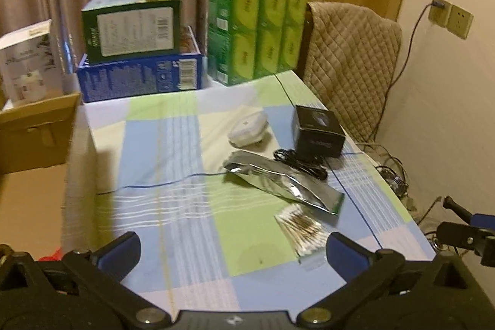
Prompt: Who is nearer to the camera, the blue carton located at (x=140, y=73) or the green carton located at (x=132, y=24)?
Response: the green carton

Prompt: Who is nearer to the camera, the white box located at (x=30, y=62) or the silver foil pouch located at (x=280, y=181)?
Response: the silver foil pouch

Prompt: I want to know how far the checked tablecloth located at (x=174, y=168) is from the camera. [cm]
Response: around 44.9 cm

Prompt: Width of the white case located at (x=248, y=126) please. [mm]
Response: around 76 mm

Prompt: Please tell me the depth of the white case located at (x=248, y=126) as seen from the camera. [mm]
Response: around 474 mm

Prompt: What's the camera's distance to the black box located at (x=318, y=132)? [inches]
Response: around 17.1 in

